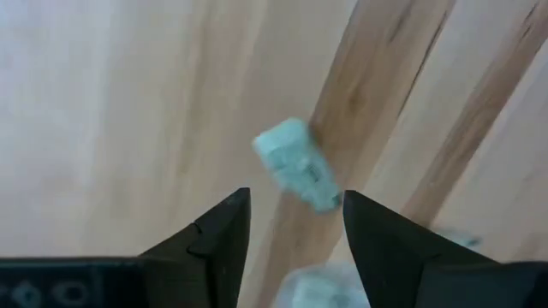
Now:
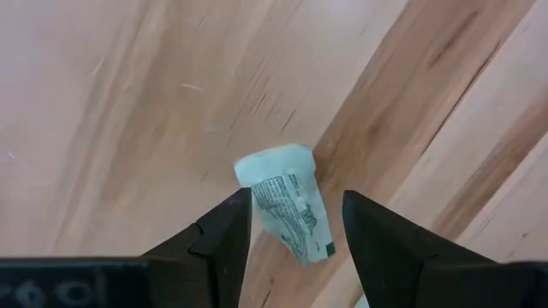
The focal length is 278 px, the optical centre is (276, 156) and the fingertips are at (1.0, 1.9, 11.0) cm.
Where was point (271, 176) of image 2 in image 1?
[279, 145]
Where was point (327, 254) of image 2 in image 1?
[334, 204]
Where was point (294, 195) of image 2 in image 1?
[297, 156]
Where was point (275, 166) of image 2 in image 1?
[281, 138]
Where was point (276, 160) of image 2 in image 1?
[282, 134]
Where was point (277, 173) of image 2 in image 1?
[284, 143]
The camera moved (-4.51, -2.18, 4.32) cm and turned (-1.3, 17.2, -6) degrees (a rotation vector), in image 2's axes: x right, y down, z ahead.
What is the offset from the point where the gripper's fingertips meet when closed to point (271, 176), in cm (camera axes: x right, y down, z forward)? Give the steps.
Same point in image 1: (279, 145)
Lens distortion: small
Corrected for the turn = (279, 145) rotated by (1.3, -17.2, 6) degrees = (195, 134)
Shift in x = 195 - 271 = -76 px
Pixels from centre = 195 - 276 = -81 px
Depth = (focal length * move right - pixels from centre * move ahead) / shift = (278 * (-4.51) - (-81) * 4.32) / (-76) = (-1253.78 - (-349.92)) / (-76) = -903.86 / (-76) = 11.9 cm
Right of the camera = (x - centre x) * depth / focal length = (271 - 276) * 11.9 / 278 = -0.2 cm
Down from the camera = (y - centre y) * depth / focal length = (176 - 156) * 11.9 / 278 = 0.9 cm
Offset = (right, down, depth) - fingertips = (-0.2, 0.9, 11.9) - (1.0, 1.9, 11.0) = (-1.2, -1.0, 0.9) cm
Between the fingers? maybe
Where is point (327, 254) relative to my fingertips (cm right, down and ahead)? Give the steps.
Same point in image 1: (334, 204)
Lens distortion: small
Corrected for the turn = (334, 204) rotated by (1.3, -17.2, 6) degrees = (245, 198)
Shift in x = 245 - 327 = -82 px
Pixels from centre = 245 - 276 = -31 px
Depth = (focal length * move right - pixels from centre * move ahead) / shift = (278 * (-4.51) - (-31) * 4.32) / (-82) = (-1253.78 - (-133.92)) / (-82) = -1119.86 / (-82) = 13.7 cm
Right of the camera = (x - centre x) * depth / focal length = (327 - 276) * 13.7 / 278 = 2.5 cm
Down from the camera = (y - centre y) * depth / focal length = (254 - 156) * 13.7 / 278 = 4.8 cm
Offset = (right, down, depth) - fingertips = (2.5, 4.8, 13.7) - (1.0, 1.9, 11.0) = (1.5, 2.9, 2.7) cm
Between the fingers? no
